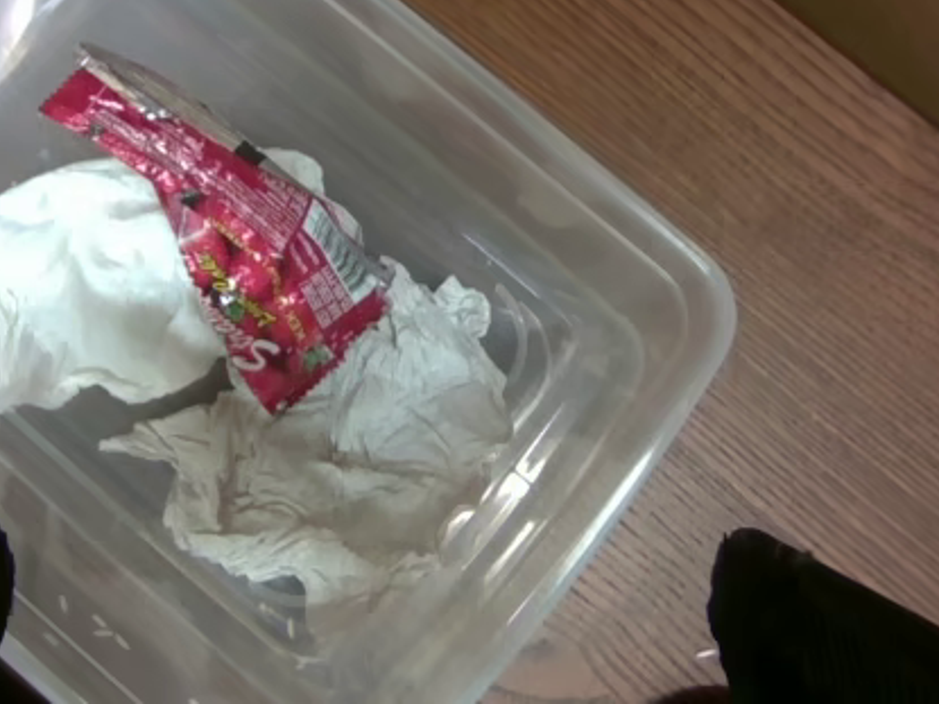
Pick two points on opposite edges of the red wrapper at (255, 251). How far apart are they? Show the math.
Actual span ≈ 12.8 cm
Opposite edges: (110, 58), (338, 362)
Span in pixels = √((338 - 110)² + (362 - 58)²) = 380 px
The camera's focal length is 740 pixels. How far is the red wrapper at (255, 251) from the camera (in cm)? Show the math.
Distance from the camera = focal length · actual span / span in pixels = 740 · 12.8 / 380 = 24.9 cm
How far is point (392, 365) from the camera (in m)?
0.26
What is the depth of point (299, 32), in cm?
28.6
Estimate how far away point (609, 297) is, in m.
0.28
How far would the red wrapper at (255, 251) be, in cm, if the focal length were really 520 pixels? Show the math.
Distance from the camera = focal length · actual span / span in pixels = 520 · 12.8 / 380 = 17.5 cm
